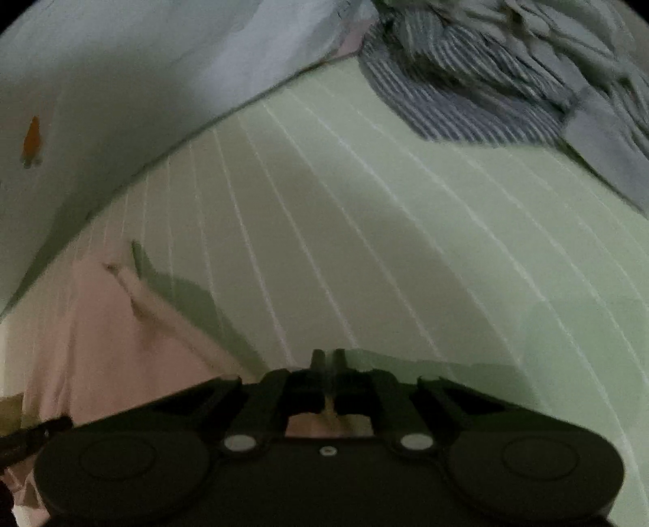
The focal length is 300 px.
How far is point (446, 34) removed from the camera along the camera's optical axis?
225mm

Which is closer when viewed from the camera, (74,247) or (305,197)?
(305,197)

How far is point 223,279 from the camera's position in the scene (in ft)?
0.71

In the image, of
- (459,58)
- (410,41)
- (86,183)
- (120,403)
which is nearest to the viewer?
(120,403)

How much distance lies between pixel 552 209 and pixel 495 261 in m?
0.07

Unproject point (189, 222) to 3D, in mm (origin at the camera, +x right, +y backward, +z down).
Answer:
(-136, -265, -55)

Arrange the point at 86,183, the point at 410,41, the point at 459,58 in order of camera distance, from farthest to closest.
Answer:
the point at 86,183 > the point at 410,41 > the point at 459,58

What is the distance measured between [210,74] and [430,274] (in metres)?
0.36

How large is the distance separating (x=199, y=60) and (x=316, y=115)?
17.7cm

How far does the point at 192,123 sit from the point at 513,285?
0.42 metres

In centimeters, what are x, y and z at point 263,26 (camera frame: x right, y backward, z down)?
(-8.7, -27.9, -32.4)

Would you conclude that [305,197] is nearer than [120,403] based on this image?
No

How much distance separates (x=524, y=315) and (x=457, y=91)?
23.8 cm

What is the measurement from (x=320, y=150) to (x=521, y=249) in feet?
0.64

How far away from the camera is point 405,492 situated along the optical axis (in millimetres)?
41

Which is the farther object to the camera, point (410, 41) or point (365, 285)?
point (410, 41)

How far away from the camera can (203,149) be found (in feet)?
1.10

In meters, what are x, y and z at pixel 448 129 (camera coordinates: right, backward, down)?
(0.104, -0.232, -0.134)

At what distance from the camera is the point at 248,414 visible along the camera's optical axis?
6.7 cm

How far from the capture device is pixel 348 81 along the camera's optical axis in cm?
33.3

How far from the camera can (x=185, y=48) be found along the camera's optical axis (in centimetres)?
25.5

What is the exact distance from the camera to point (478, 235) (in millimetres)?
182

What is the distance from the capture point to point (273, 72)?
0.34 m
